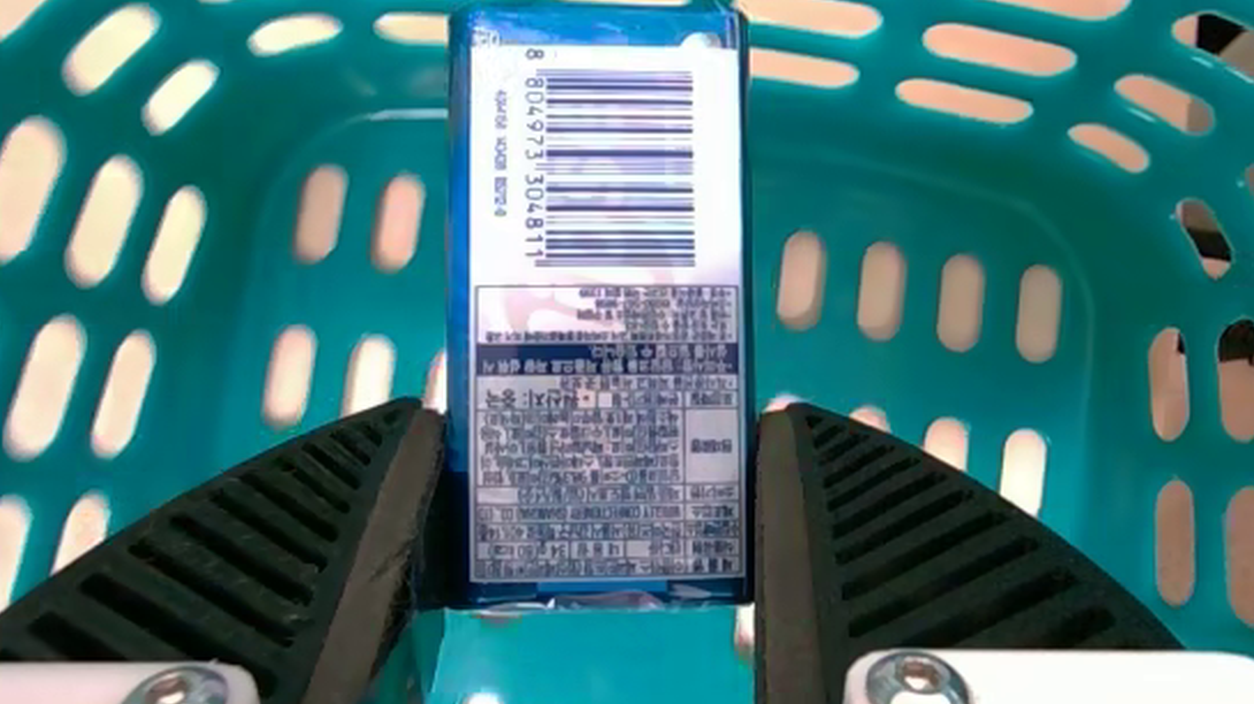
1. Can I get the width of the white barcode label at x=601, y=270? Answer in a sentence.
The real width of the white barcode label at x=601, y=270 is roughly 35 millimetres.
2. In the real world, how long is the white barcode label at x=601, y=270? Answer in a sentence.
The longest visible dimension of the white barcode label at x=601, y=270 is 69 millimetres.
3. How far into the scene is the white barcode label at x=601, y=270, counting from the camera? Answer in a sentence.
The camera sees the white barcode label at x=601, y=270 at a depth of 117 millimetres.
